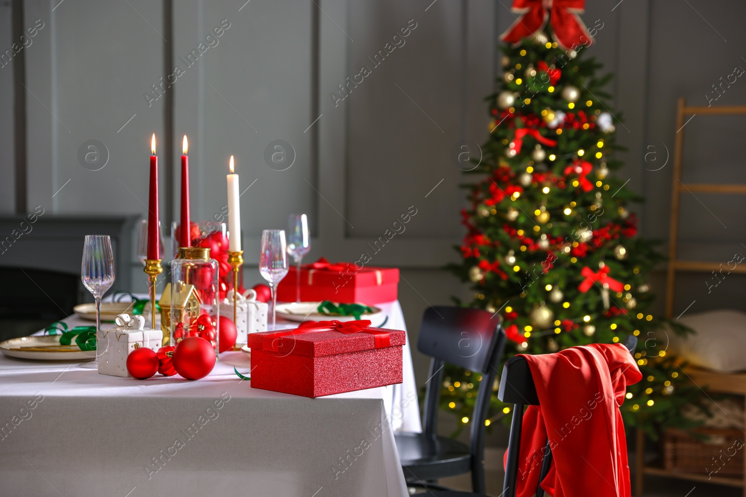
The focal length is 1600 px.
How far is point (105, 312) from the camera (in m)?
4.006
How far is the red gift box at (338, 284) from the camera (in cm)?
440.2
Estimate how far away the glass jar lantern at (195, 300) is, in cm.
344.1
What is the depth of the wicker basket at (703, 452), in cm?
543.0
